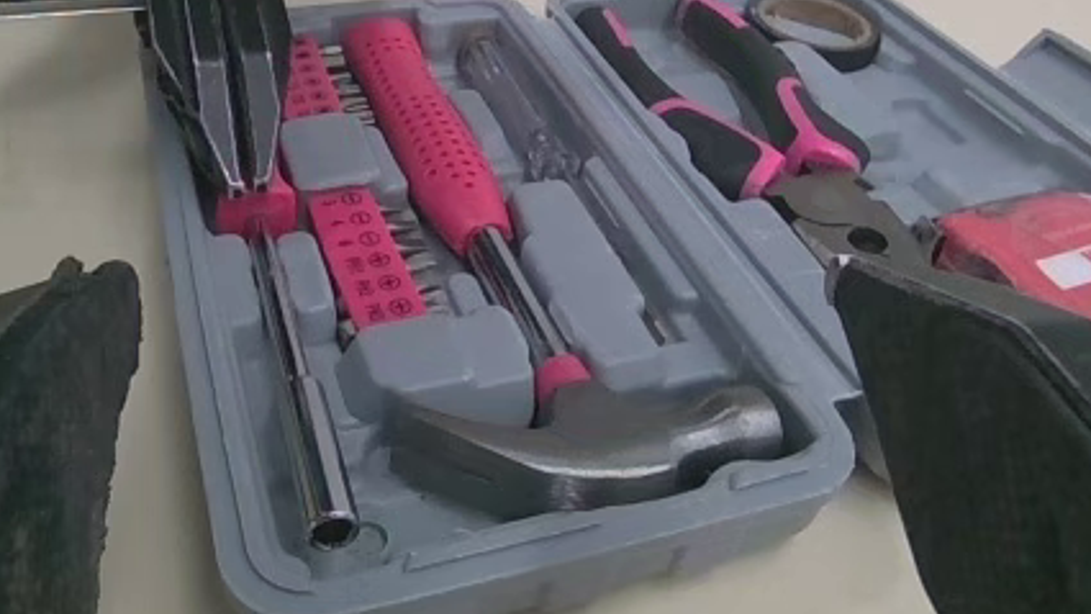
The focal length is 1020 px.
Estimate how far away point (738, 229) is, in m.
0.241
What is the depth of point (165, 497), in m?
0.188
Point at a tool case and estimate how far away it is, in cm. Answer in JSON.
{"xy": [686, 291], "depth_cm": 22.5}
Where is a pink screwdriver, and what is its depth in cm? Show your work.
Location: (458, 196)
Edges: (434, 230), (501, 196)
Apparent span = sqrt((501 - 434)^2 + (230 - 196)^2) = 75 px
True span ≈ 1.8 cm
Depth = focal length * true span / apparent span = 1020 * 1.8 / 75 = 24.5 cm
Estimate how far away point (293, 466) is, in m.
0.183
